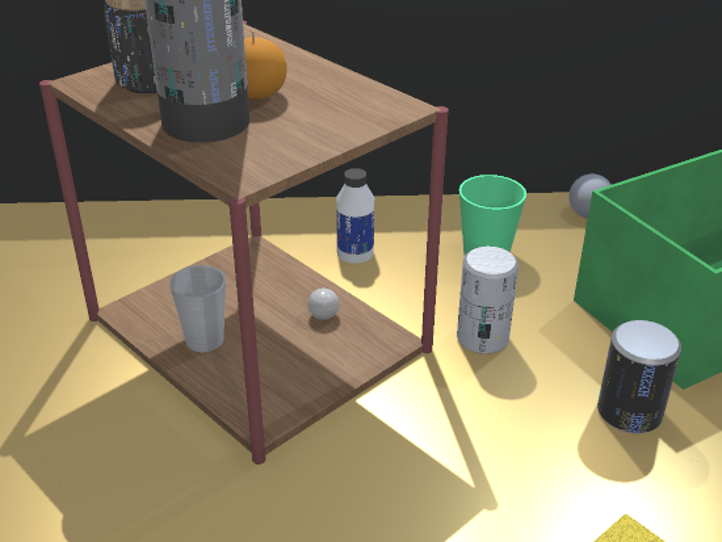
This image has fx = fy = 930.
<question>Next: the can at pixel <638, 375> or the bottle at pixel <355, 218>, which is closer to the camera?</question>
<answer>The can.</answer>
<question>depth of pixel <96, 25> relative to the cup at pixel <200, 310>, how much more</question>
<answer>32.1 cm.</answer>
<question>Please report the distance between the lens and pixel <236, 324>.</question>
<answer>117.7 cm.</answer>
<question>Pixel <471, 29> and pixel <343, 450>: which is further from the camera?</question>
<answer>Pixel <471, 29>.</answer>
